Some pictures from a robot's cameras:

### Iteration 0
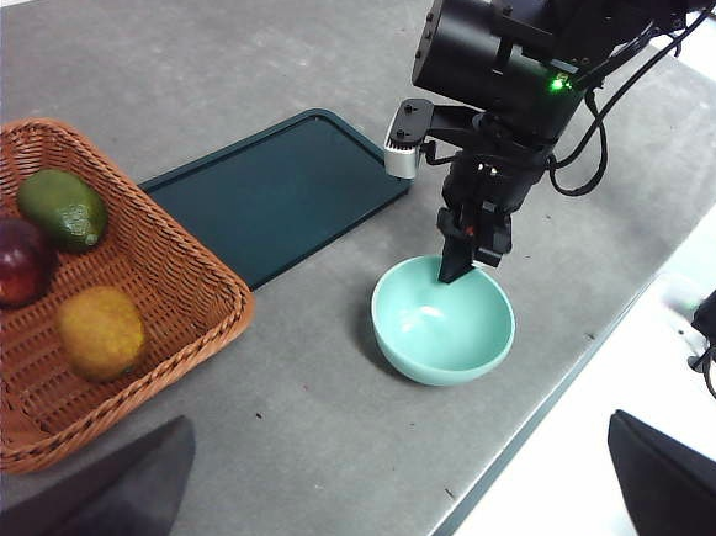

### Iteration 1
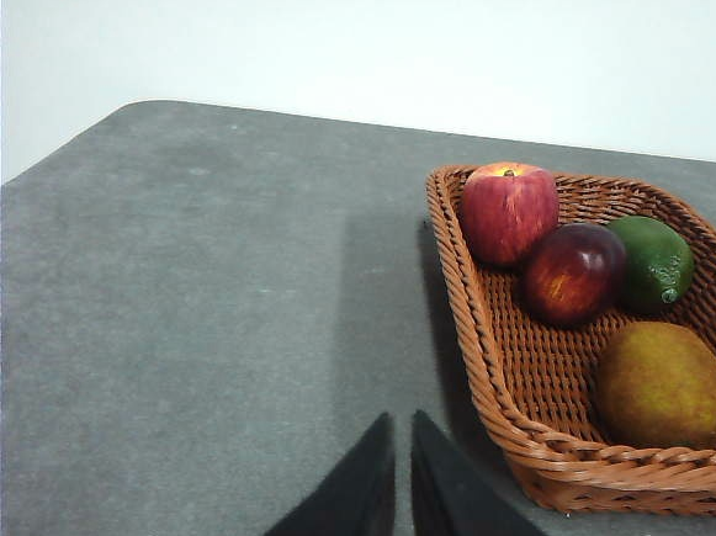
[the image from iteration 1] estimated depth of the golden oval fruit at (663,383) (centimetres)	25.2
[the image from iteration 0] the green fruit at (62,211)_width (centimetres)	5.0
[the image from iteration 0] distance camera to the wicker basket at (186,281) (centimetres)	45.3
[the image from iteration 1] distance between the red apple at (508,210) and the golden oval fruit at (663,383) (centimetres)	15.7
